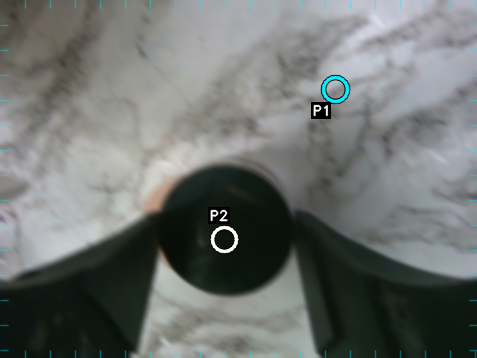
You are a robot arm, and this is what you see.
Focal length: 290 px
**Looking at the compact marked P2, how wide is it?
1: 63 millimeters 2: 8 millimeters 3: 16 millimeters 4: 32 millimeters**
1: 63 millimeters

